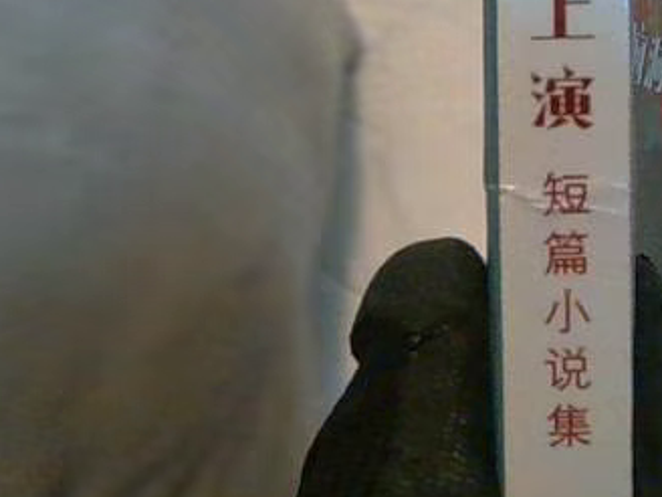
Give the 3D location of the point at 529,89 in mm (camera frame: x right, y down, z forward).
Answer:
(15, -12, 62)

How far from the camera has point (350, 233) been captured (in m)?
0.416

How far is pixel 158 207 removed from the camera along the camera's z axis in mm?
270

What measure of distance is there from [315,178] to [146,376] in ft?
0.453

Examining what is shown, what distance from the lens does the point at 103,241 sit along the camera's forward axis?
251mm

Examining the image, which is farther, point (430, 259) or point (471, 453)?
point (430, 259)

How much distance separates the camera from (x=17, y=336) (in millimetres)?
231

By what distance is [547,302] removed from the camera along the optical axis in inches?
2.38

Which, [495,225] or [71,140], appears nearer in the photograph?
[495,225]

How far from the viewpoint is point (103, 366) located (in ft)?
0.793

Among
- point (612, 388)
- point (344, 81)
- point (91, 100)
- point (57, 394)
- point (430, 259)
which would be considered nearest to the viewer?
point (612, 388)

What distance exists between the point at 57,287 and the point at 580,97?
0.202 metres

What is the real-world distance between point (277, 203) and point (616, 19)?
10.43 inches

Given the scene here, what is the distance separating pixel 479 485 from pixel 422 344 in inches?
0.64

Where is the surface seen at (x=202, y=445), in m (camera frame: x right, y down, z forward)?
(-0.038, 0.060, 0.260)

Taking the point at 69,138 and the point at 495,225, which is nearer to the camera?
the point at 495,225

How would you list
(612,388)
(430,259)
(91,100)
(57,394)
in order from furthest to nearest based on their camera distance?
(91,100) > (57,394) > (430,259) > (612,388)

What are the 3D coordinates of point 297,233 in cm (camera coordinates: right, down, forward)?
(-1.2, -0.6, 33.2)

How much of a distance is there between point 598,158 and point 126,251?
210 millimetres

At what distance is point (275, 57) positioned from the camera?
0.362 meters

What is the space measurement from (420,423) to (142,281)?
200 millimetres

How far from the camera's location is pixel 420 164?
0.436 meters

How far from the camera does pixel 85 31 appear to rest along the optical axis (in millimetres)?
286
